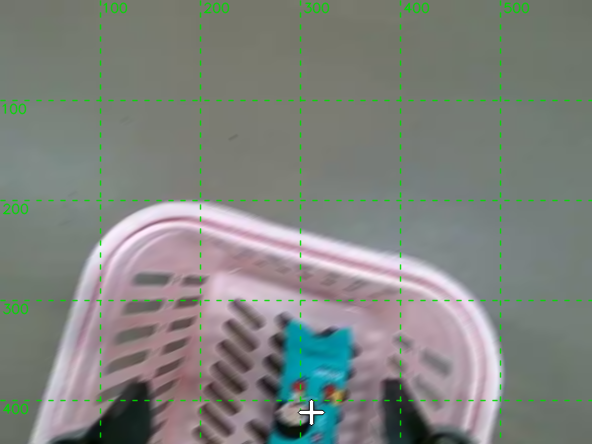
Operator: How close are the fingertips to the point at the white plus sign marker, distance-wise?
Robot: 0.146 m
